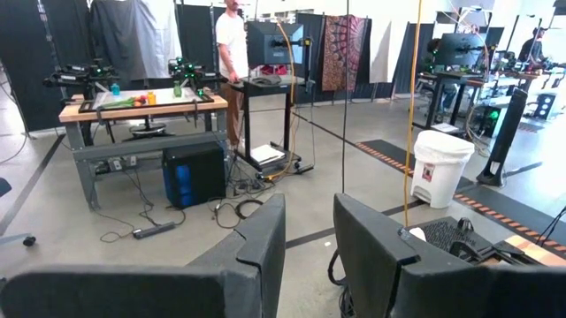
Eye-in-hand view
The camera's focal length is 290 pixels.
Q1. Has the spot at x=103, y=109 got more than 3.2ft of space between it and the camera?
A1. yes

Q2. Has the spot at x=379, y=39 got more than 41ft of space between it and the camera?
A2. no

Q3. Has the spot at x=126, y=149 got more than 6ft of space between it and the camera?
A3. yes

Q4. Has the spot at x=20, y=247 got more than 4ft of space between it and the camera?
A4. yes

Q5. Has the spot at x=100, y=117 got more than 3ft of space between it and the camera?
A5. yes

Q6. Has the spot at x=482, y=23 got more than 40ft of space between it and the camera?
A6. no

